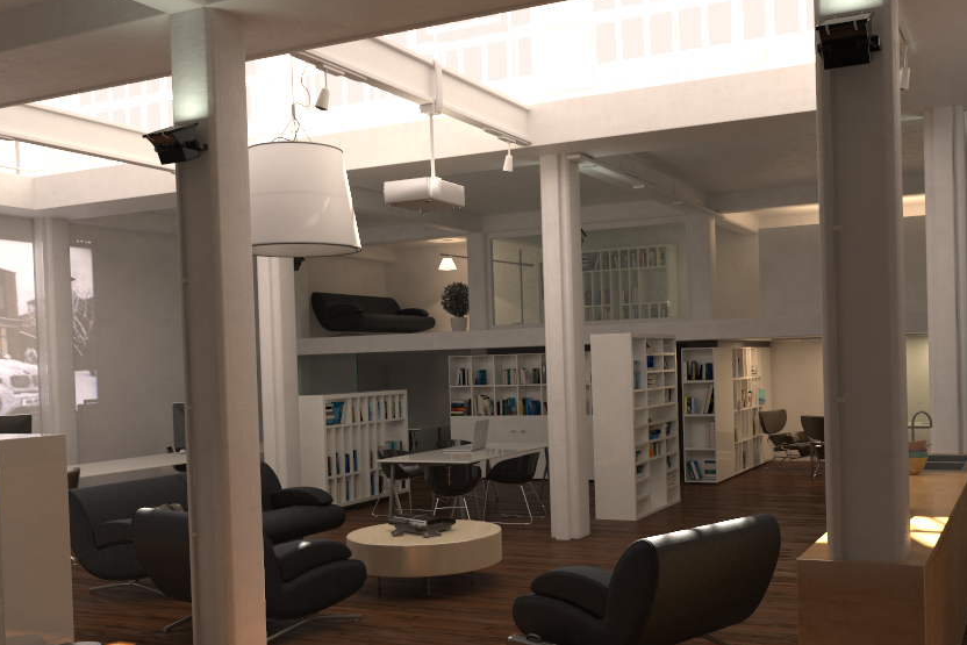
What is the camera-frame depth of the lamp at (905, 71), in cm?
894.9
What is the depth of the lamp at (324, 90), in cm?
910.6
